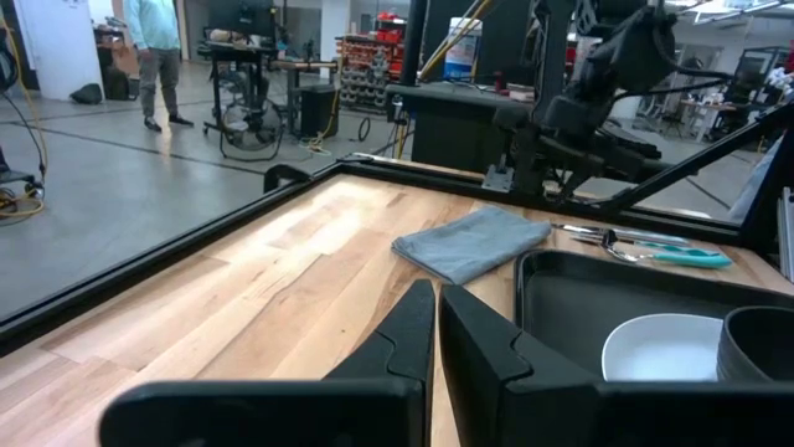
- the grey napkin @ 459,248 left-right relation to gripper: right
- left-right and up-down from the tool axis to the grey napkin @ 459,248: 2.7in to the right and 6.3in down
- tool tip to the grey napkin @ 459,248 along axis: 16.3in
